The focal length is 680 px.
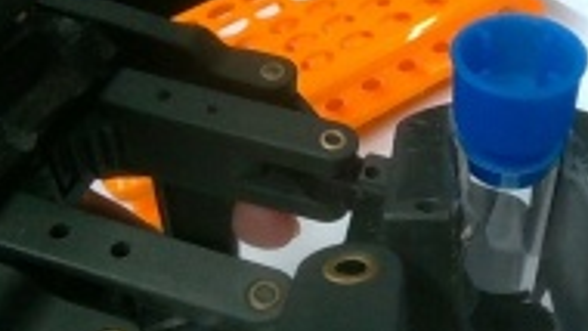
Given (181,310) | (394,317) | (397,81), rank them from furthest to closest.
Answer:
1. (397,81)
2. (181,310)
3. (394,317)

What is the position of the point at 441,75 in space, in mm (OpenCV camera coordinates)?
(77, -47, 344)

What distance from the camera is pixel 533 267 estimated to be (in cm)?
8.6

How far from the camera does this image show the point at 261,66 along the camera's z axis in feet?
0.497

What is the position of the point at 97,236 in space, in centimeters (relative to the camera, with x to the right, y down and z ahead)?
(-3.2, 1.2, 12.3)

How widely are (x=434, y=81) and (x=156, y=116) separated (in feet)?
0.754

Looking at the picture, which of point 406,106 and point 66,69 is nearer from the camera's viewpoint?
point 66,69

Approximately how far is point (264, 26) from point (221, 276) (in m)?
0.269

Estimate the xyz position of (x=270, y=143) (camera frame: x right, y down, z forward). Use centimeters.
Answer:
(-0.4, -0.4, 13.8)

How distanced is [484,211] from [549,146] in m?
0.014

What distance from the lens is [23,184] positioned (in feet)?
0.448

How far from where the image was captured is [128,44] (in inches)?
6.05

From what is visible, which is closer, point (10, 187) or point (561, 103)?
point (561, 103)

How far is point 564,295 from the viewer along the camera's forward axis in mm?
81

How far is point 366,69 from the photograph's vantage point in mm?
321

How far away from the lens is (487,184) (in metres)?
0.076

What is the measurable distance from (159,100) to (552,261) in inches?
3.50

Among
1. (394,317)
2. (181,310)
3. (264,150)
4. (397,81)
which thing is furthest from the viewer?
(397,81)

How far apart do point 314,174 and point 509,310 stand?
6.2 cm

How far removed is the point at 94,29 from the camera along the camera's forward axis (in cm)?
15.2

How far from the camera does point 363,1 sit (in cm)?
35.8

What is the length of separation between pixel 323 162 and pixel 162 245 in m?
0.035
